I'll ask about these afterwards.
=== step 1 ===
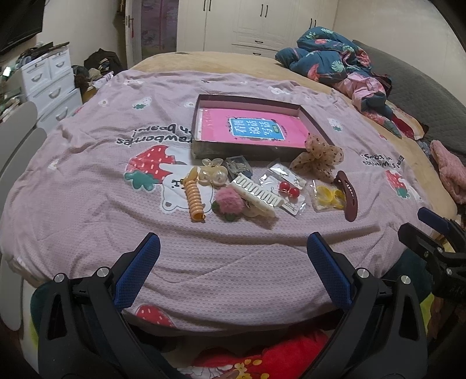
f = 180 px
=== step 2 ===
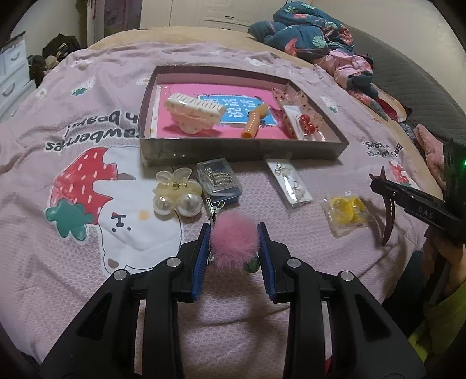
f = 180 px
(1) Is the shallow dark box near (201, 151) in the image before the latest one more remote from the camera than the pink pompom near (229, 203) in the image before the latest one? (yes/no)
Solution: Yes
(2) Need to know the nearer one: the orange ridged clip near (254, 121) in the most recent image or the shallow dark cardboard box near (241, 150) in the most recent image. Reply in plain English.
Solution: Between the shallow dark cardboard box near (241, 150) in the most recent image and the orange ridged clip near (254, 121) in the most recent image, the nearer to the camera turns out to be the shallow dark cardboard box.
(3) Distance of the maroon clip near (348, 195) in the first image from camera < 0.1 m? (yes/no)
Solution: No
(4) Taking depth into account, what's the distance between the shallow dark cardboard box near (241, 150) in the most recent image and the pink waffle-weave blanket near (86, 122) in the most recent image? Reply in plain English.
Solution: A straight line from the shallow dark cardboard box near (241, 150) in the most recent image to the pink waffle-weave blanket near (86, 122) in the most recent image would be 0.228 m long.
